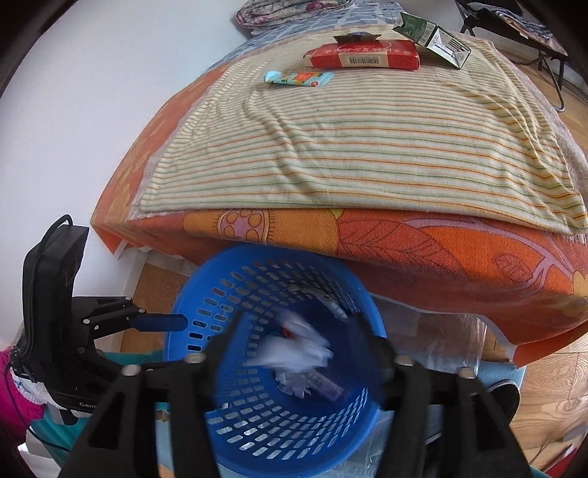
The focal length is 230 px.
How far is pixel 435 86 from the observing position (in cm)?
15.4

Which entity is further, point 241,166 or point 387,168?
point 241,166

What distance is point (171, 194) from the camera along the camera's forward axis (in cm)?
24.3

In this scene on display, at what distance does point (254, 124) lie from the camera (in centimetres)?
22.1

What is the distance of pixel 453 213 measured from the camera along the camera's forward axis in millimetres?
119

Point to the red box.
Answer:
(364, 55)

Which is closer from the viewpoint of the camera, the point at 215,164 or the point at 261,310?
the point at 215,164

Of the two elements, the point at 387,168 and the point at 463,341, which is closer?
the point at 387,168

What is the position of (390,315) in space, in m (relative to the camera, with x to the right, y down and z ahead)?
(0.174, 0.112, 0.386)

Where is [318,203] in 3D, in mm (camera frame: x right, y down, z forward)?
(15, -37, 156)

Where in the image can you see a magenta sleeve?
(13,397)

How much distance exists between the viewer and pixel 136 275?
778mm

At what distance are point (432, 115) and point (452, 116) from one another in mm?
21

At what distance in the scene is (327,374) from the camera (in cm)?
36.6

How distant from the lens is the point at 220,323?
0.310 m

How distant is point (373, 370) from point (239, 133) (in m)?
0.257

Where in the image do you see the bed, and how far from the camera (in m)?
[404,243], 0.128 m

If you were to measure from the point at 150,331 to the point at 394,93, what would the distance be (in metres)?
0.341

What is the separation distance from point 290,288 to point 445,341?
29.8 centimetres

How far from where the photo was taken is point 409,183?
0.444 ft
